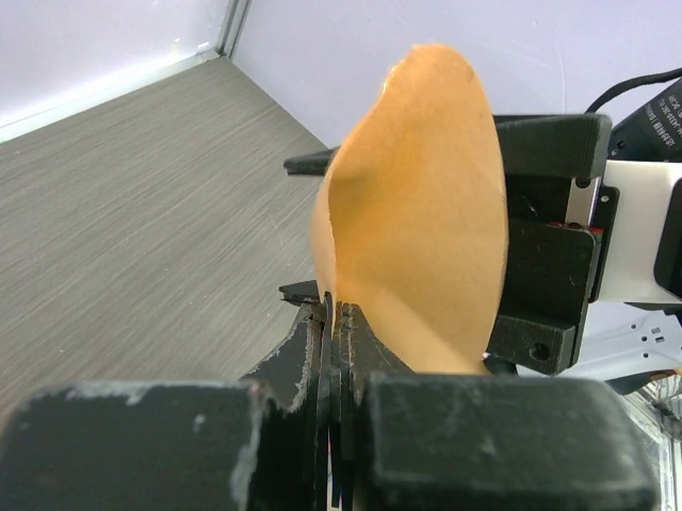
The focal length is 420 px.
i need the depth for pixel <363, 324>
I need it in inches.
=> 4.5 inches
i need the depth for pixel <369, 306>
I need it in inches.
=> 6.1 inches
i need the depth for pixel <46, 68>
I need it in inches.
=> 21.7 inches
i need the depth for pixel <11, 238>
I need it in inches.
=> 19.3 inches
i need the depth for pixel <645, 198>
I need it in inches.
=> 6.4 inches
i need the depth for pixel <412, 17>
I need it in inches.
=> 26.1 inches
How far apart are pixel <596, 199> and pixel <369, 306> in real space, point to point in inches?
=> 4.0 inches
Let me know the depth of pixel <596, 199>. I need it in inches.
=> 6.6 inches
